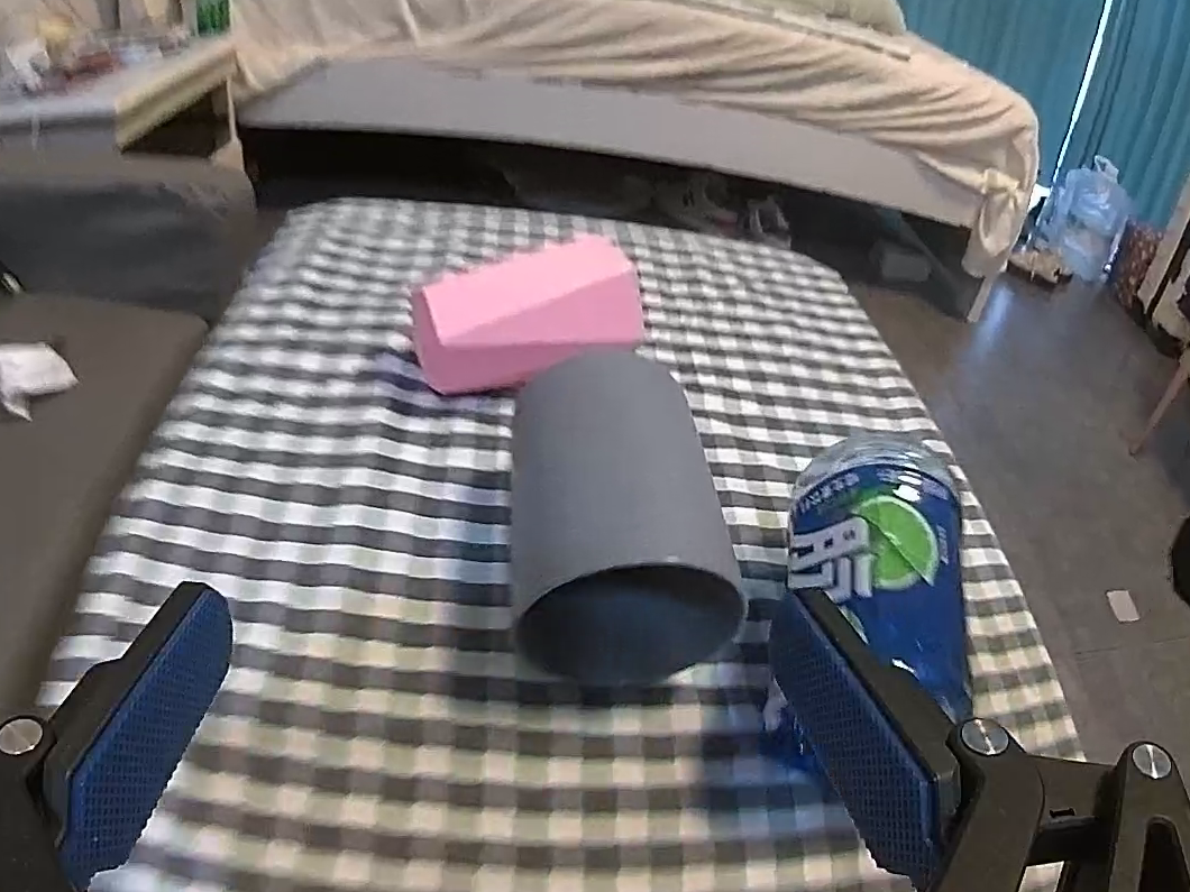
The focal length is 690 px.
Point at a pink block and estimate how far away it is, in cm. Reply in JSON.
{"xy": [525, 311], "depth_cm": 29.5}
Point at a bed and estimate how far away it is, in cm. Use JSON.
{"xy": [638, 47], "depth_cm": 120.4}
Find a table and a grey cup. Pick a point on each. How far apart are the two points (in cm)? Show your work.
Table: pixel (346, 844), depth ≈ 16.4 cm
Grey cup: pixel (615, 518), depth ≈ 18.5 cm
Gap across the image ≈ 12.0 cm
Depth gap = 18.5 − 16.4 = 2.1 cm
Distance = √(gap across the image² + depth gap²) = √(12.0² + 2.1²) = 12.2 cm
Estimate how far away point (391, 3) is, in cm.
119.7
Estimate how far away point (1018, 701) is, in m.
0.202
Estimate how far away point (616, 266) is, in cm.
30.7
